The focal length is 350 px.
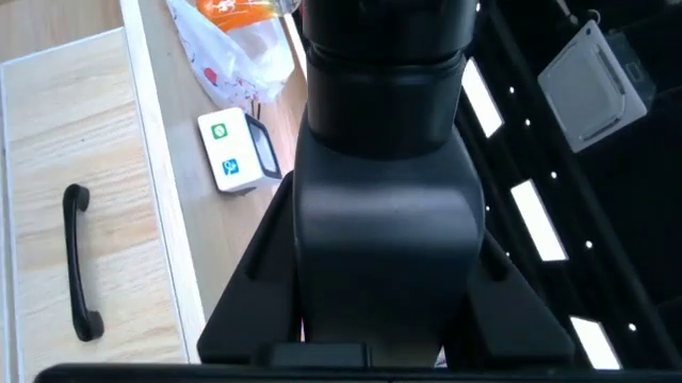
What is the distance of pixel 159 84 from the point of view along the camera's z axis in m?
0.340

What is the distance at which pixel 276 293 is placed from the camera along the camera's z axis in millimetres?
78

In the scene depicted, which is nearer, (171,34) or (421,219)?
(421,219)

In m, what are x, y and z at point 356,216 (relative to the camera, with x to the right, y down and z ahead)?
(0.003, 0.005, 0.067)

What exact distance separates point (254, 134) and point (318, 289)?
39.6 cm

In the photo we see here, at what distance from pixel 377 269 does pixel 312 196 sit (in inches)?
0.78

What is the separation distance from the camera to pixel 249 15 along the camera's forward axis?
23.32 inches

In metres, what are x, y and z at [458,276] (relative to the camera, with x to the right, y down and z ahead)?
(0.024, 0.018, 0.072)

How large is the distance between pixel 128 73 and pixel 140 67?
0.045ft

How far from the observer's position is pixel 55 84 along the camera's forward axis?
338mm

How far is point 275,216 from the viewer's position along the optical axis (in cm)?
9.9

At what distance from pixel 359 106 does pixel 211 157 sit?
0.370 m

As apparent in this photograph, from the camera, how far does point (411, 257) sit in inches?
2.73

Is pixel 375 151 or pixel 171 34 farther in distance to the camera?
pixel 171 34

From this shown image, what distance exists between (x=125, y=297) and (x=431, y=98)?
29.6 centimetres

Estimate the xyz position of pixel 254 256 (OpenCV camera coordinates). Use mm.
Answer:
(-21, 16, 86)

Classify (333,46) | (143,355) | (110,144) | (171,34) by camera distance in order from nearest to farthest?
(333,46) < (143,355) < (110,144) < (171,34)

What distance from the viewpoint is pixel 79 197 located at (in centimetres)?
29.1

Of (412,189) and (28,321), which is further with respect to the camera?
(28,321)

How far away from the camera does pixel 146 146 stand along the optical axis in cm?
30.9

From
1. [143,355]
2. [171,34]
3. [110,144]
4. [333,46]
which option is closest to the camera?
[333,46]

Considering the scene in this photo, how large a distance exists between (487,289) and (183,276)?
9.94 inches

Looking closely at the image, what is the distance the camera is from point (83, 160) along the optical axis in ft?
1.019
